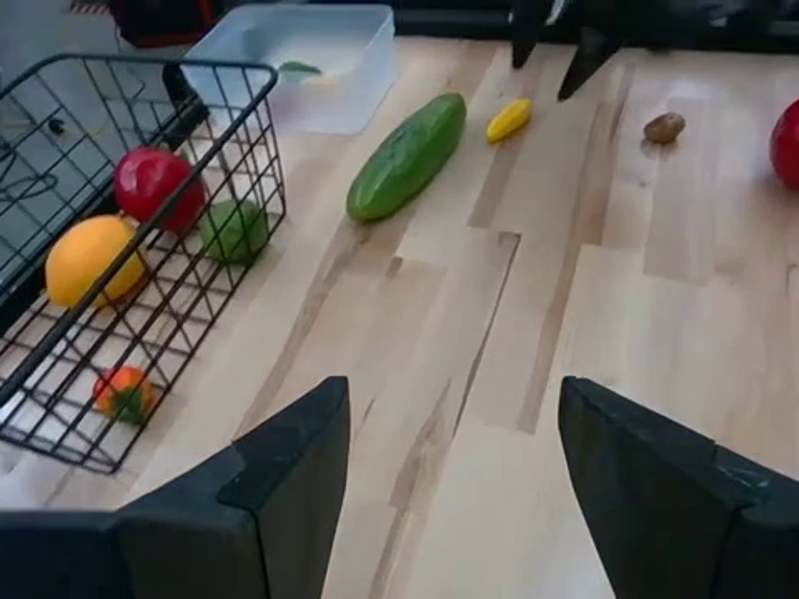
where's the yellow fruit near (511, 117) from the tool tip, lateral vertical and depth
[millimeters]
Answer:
Right by 81mm, up by 49mm and forward by 408mm
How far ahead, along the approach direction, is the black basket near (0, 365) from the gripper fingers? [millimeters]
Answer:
262mm
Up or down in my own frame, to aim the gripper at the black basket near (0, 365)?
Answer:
Down
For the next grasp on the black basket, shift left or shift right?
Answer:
Left
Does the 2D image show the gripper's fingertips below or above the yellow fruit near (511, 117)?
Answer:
Below
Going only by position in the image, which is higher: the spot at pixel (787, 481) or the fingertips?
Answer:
The fingertips
